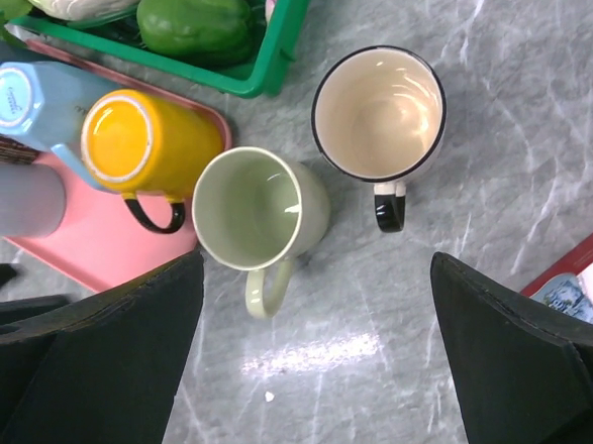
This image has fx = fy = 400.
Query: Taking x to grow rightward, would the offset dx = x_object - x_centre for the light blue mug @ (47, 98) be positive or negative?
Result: Negative
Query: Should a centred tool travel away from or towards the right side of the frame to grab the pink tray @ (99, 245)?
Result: Away from
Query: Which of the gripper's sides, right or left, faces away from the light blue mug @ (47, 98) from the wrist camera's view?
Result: Right
